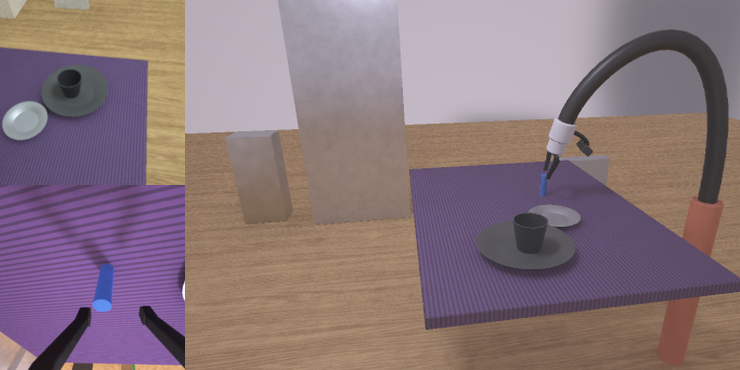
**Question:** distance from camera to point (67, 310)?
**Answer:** 28.4 centimetres

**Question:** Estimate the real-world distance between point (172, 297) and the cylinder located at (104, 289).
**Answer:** 14.9 centimetres

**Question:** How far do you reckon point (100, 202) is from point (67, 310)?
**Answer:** 22.8 centimetres

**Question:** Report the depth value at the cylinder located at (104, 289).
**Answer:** 14.3 centimetres

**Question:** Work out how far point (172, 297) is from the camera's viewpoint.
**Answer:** 20.5 centimetres

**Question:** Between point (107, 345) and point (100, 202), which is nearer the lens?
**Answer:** point (100, 202)

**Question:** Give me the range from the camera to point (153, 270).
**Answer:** 17.8 centimetres

